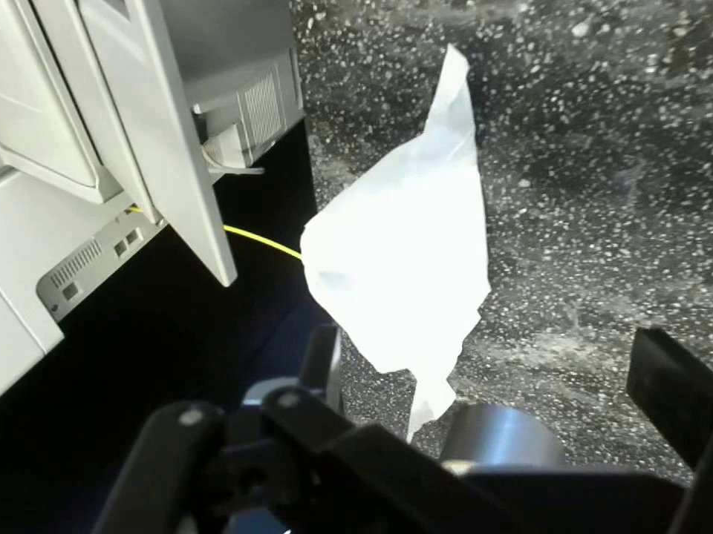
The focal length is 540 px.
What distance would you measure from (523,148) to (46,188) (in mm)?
480

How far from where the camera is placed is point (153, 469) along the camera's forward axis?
0.094 metres

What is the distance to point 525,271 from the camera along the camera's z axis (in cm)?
28.9

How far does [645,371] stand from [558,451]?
0.812 feet

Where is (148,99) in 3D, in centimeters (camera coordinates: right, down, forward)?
(-9.8, -8.0, 26.4)

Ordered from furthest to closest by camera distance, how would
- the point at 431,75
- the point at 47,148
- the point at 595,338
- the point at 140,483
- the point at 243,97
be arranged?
the point at 243,97
the point at 47,148
the point at 595,338
the point at 431,75
the point at 140,483

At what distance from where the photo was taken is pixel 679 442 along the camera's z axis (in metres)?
0.129

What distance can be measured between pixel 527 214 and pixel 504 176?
2.3cm

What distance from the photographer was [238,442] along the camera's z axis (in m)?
0.111

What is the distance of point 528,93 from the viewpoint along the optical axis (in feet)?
0.737

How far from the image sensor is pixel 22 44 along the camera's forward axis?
358 mm

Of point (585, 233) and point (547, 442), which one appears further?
point (547, 442)

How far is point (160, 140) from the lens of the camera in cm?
28.2

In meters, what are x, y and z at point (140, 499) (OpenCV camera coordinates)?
(-0.034, 0.037, 0.087)

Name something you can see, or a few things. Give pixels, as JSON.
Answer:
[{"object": "tissue", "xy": [404, 260]}]

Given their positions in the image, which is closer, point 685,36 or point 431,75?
point 685,36

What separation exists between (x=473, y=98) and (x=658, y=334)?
134 mm

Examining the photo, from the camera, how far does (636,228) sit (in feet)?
0.795
